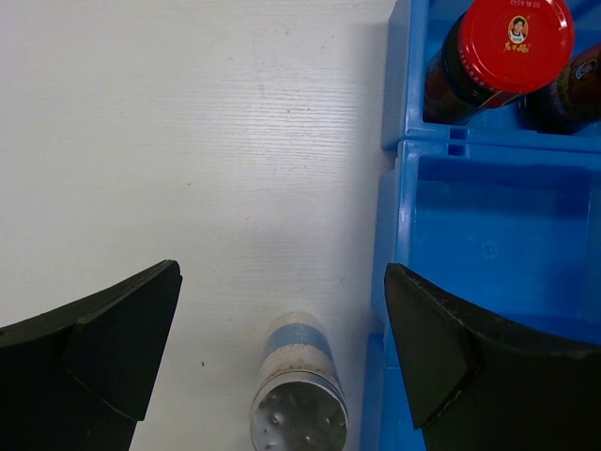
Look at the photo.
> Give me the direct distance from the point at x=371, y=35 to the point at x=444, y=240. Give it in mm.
206 mm
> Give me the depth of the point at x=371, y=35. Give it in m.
0.346 m
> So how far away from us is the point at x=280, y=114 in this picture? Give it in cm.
34.8 cm
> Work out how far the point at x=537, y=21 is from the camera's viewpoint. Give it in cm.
21.0 cm
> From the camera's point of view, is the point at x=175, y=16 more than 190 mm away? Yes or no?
Yes
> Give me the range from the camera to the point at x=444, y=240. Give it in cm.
35.1 cm
